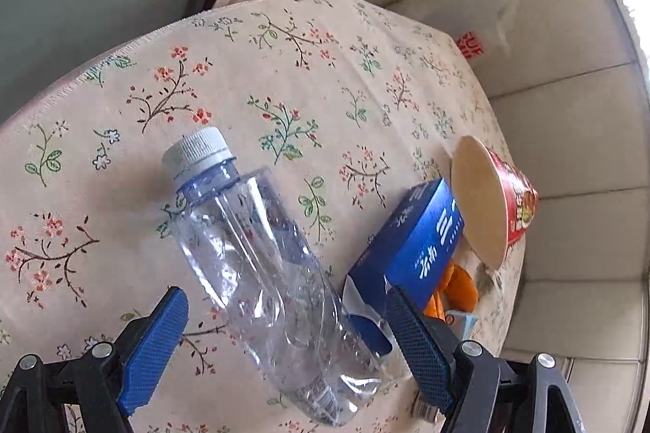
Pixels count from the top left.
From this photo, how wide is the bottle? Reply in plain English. roughly 5.2 cm
